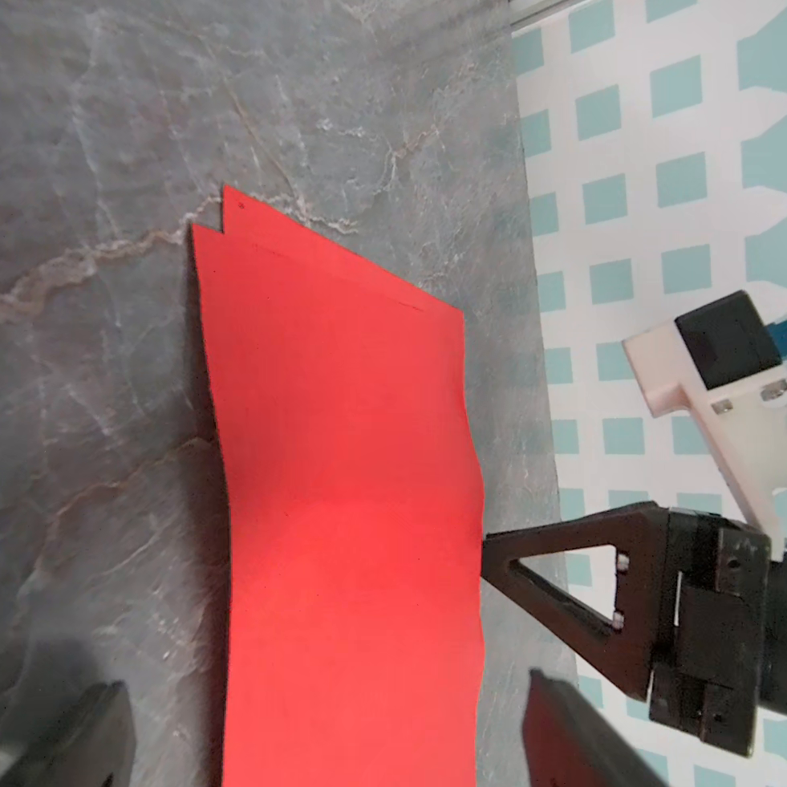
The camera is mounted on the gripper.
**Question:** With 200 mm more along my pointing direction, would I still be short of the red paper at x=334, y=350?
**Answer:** no

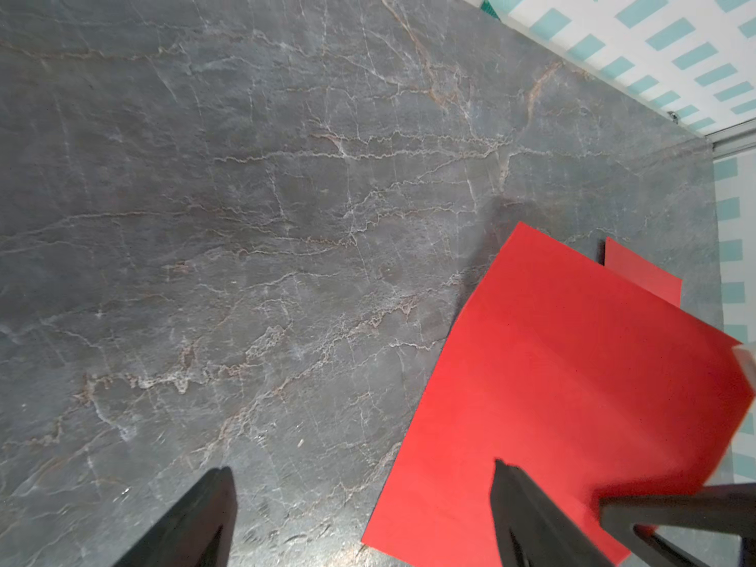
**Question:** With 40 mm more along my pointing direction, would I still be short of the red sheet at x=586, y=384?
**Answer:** yes

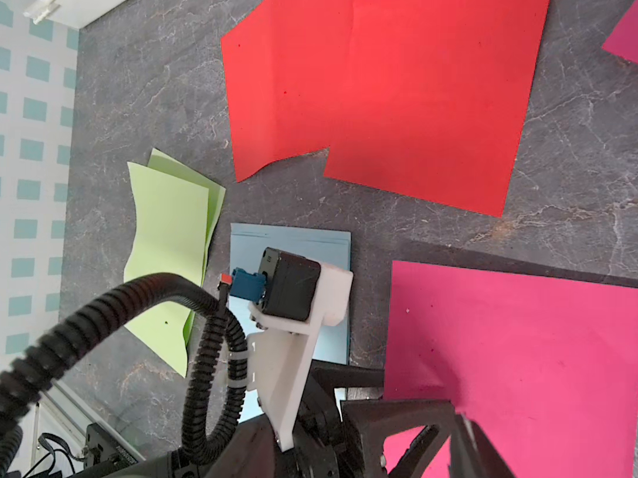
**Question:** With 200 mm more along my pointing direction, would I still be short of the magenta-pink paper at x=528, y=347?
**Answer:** no

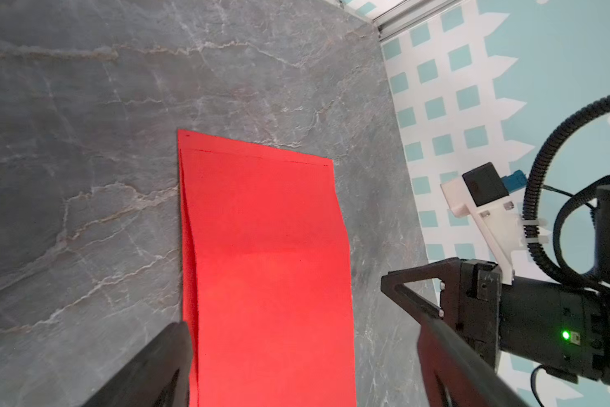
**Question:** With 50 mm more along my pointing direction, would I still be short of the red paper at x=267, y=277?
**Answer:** yes

